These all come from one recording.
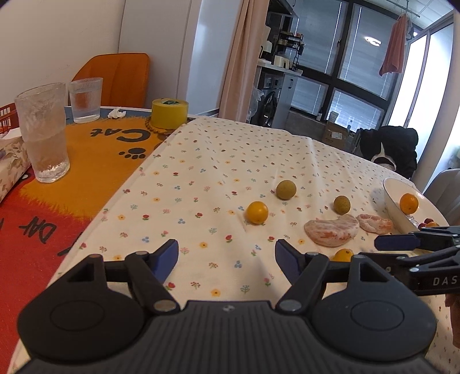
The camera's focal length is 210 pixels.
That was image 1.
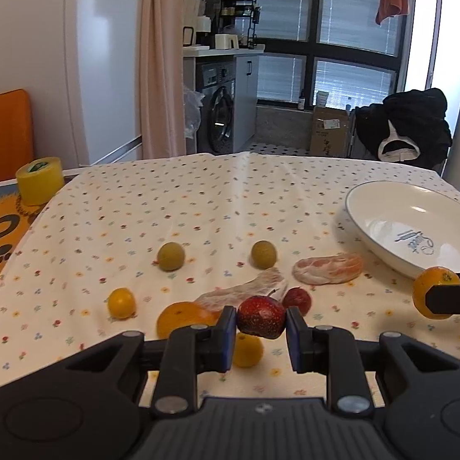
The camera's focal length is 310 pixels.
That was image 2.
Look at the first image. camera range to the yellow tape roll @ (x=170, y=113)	40.0 cm
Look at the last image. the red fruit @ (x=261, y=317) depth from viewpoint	14.1 cm
